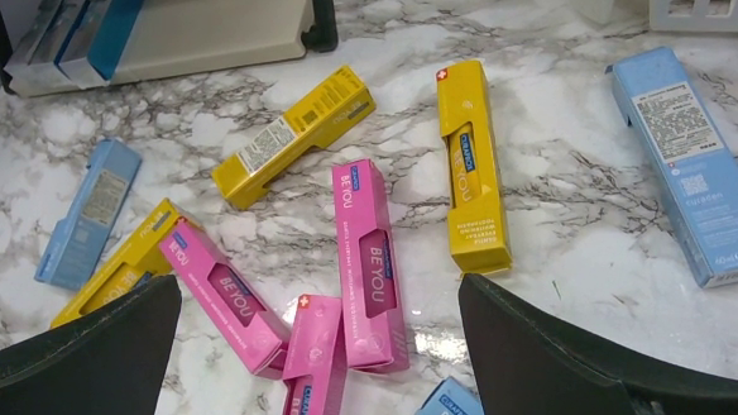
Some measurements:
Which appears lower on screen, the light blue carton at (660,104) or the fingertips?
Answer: The fingertips
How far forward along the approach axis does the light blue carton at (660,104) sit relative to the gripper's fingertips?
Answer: Around 18.4 cm
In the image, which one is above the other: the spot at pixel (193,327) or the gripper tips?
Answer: The gripper tips
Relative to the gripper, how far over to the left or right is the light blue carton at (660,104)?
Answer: Right 22.0 cm
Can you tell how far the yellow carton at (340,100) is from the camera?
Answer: Around 42.9 cm
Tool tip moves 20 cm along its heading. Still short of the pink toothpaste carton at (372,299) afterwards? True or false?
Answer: False
